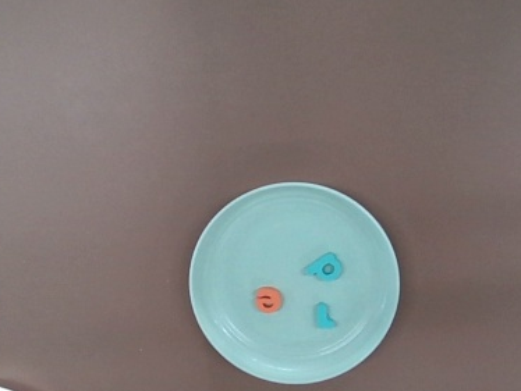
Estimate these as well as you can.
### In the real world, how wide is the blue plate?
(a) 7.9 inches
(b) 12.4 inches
a

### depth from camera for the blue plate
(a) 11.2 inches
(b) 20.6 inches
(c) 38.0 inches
b

